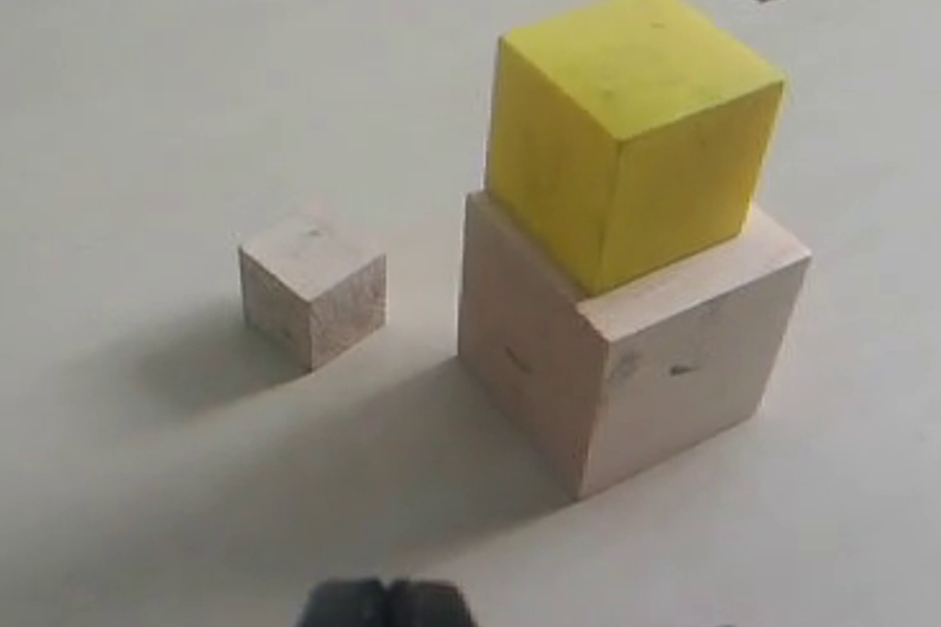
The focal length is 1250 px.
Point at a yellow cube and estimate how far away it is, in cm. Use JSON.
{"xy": [630, 108], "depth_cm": 35.2}
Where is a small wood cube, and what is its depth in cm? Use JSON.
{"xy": [313, 287], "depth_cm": 44.8}
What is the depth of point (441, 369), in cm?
47.2
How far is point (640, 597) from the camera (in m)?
0.405
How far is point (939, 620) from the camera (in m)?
0.400
